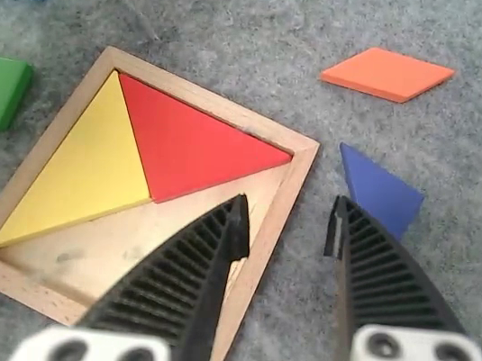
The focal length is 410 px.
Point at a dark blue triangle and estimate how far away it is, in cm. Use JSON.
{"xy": [386, 198], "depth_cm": 20.1}
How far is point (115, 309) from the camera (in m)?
0.08
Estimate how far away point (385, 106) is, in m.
0.23
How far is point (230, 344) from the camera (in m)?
0.18
